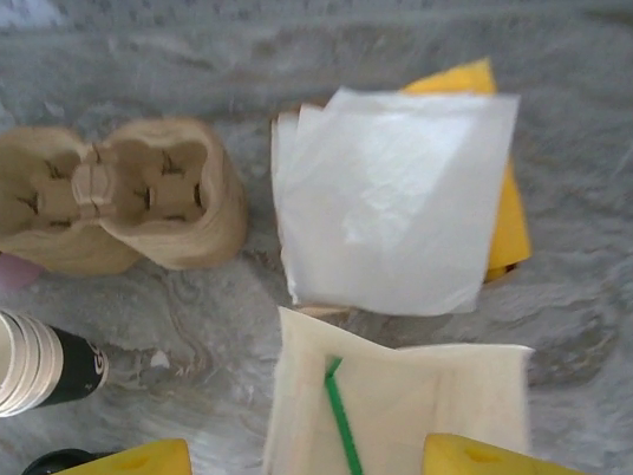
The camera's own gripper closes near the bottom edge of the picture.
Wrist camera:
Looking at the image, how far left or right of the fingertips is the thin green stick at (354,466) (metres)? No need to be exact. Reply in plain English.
Seen from the wrist camera, the thin green stick at (354,466) is offset from the fingertips by 0.05 m right.

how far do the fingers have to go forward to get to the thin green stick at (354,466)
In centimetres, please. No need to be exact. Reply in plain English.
Looking down the gripper's axis, the fingertips are behind the thin green stick at (354,466) by 25 cm.

